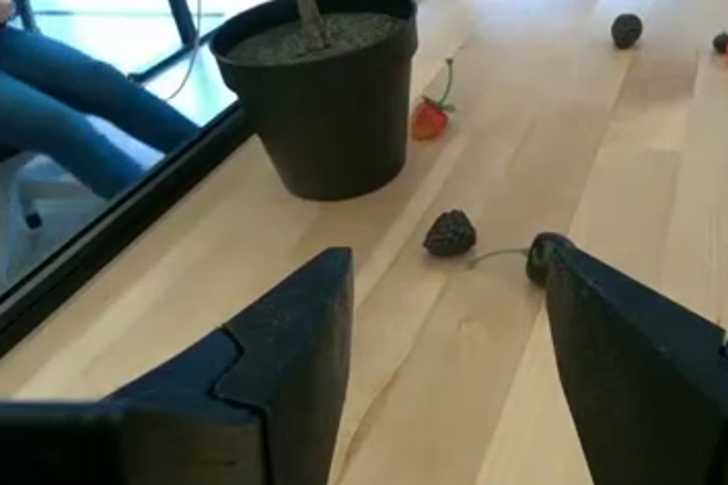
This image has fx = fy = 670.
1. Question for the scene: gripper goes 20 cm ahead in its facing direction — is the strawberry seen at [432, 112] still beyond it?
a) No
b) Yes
b) Yes
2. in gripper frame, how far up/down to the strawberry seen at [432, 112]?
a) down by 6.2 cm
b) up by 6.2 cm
a) down by 6.2 cm
